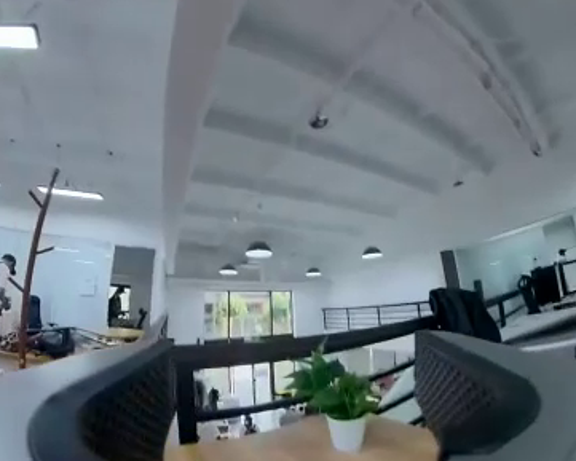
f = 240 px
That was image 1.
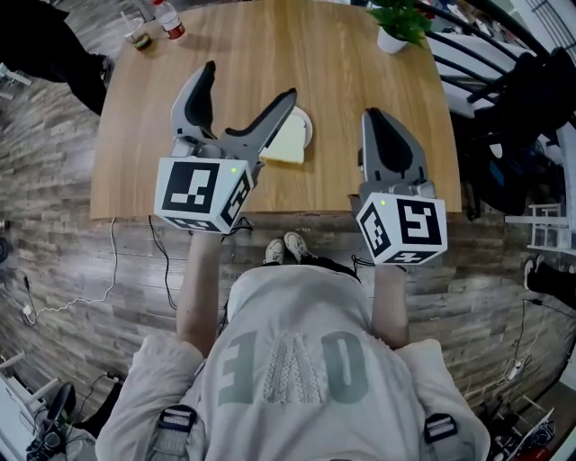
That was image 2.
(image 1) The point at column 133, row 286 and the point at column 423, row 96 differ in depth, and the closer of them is the point at column 423, row 96.
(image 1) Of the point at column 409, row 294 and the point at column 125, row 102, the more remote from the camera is the point at column 409, row 294.
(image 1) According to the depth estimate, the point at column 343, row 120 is 3.37 m from the camera.
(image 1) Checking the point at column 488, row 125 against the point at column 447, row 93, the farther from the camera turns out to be the point at column 488, row 125.
